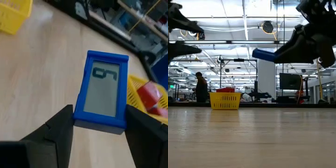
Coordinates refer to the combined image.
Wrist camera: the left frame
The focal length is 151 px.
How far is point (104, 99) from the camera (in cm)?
10.2
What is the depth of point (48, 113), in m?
0.235
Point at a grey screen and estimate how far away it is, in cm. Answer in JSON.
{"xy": [103, 88], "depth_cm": 10.6}
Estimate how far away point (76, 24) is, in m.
0.500
